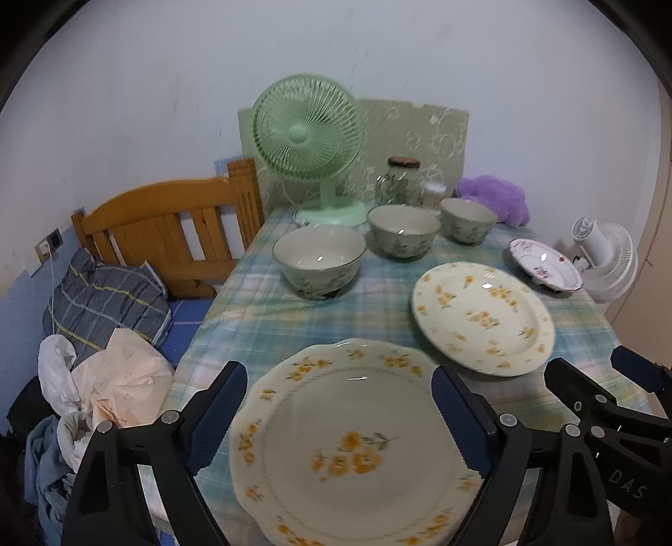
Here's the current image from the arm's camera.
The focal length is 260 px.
What's the camera depth reading for the surface at [480, 237], in centimeters? about 44.7 cm
Report the depth value at the surface at [402, 145]. Report lengths in centimeters. about 56.6 cm
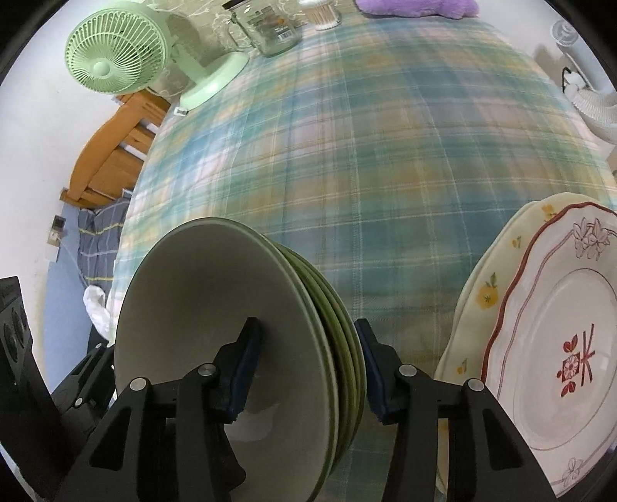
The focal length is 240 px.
What's the camera depth reading for the surface at [245, 120], in centimeters? about 25.3 cm
Report the depth value at the surface at [338, 262]. Report lengths in centimeters. about 16.2 cm
